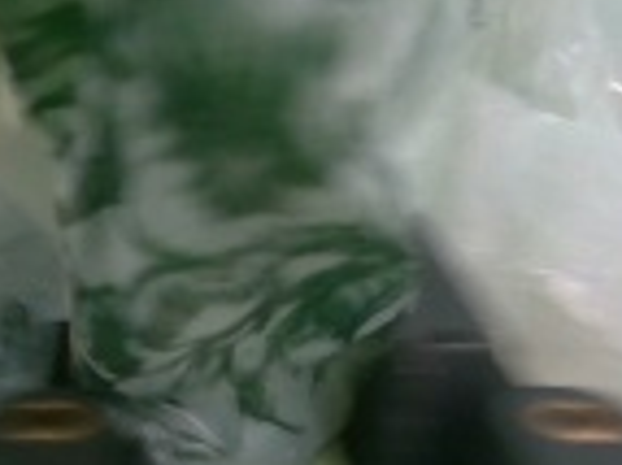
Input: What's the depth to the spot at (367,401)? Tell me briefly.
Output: Roughly 79 millimeters from the viewpoint.
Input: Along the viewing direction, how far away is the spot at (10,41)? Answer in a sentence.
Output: The spot at (10,41) sits about 61 millimeters away.
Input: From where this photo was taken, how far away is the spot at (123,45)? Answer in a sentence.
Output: The camera is 62 millimeters from the spot at (123,45).
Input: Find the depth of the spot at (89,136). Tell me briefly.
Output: About 65 millimeters from the camera.
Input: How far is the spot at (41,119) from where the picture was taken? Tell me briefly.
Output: Close to 64 millimeters.
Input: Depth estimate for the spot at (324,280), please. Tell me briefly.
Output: Roughly 74 millimeters from the viewpoint.
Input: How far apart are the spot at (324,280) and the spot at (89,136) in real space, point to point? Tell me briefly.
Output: approx 21 millimeters
